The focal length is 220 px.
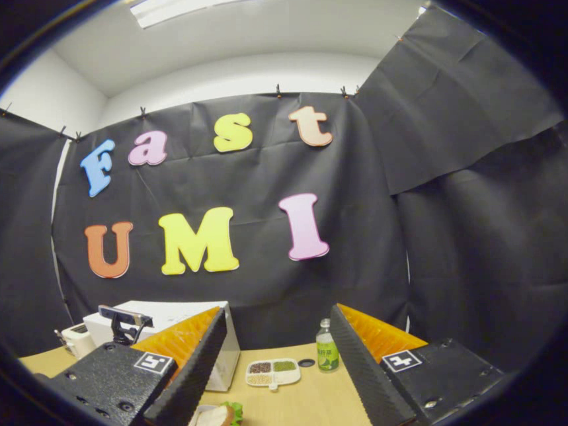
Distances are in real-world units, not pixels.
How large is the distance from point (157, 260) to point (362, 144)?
1174mm

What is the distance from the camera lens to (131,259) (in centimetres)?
76.0

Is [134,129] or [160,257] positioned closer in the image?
[160,257]

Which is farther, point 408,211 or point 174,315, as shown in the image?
point 408,211

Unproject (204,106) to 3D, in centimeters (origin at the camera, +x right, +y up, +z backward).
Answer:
(-43.6, 69.8, -100.8)

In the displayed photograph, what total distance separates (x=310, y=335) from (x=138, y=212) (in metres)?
1.01

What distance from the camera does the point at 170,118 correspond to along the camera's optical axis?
961 mm

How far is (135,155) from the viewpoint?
88.1 centimetres

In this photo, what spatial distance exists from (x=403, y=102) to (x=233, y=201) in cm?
94.0

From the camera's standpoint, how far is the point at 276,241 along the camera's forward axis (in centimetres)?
86.9

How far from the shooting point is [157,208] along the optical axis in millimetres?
863

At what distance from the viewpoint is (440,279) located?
0.63 meters

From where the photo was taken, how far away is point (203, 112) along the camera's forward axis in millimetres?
999

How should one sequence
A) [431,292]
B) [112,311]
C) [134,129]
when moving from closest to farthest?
[112,311], [431,292], [134,129]

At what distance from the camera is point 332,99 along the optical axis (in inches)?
42.71

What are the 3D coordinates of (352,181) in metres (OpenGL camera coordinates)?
(0.321, 0.169, -0.951)

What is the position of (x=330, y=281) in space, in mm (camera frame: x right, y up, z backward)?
(201, -326, -840)

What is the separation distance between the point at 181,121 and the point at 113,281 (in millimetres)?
1014

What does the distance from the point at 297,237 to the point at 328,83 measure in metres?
1.21

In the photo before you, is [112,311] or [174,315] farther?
[174,315]

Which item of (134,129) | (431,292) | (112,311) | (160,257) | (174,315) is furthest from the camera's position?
(134,129)

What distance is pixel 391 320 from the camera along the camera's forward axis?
792 millimetres

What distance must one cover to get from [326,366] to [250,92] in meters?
1.53
